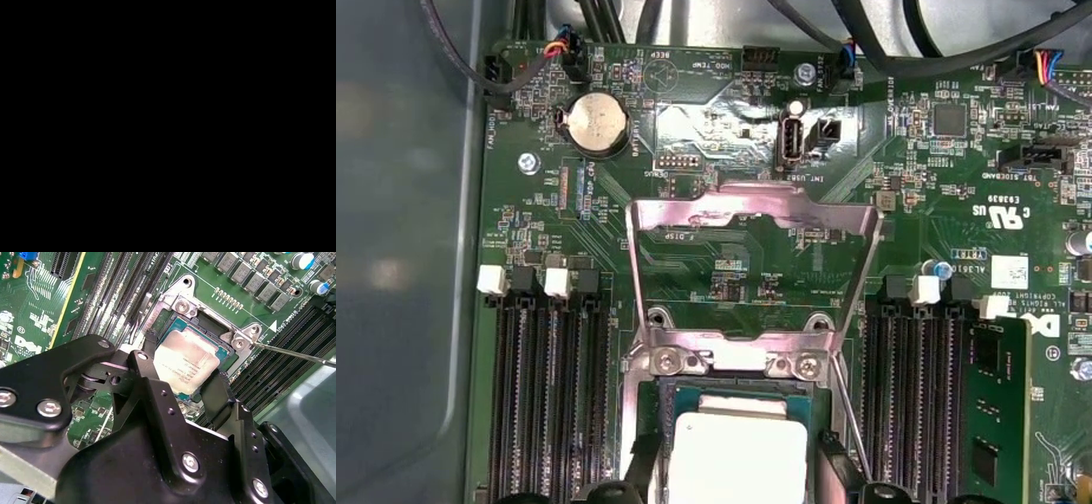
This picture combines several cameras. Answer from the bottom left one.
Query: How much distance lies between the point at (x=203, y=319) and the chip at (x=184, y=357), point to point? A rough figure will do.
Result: 3 cm
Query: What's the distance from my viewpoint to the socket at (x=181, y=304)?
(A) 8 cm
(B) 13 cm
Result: B
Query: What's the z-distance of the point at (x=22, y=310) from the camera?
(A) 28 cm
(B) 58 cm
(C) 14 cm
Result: C
